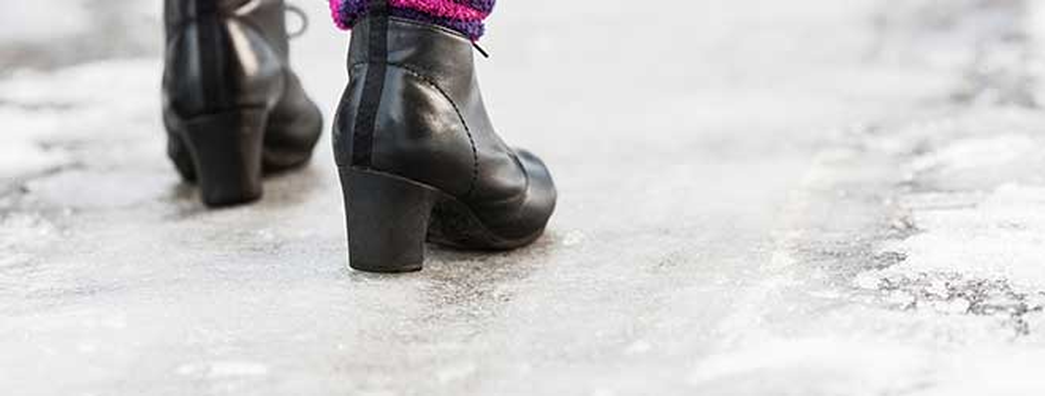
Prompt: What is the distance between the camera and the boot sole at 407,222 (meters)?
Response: 1.50m

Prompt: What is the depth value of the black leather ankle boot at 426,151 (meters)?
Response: 1.48m

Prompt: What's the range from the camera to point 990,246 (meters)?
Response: 1.55m

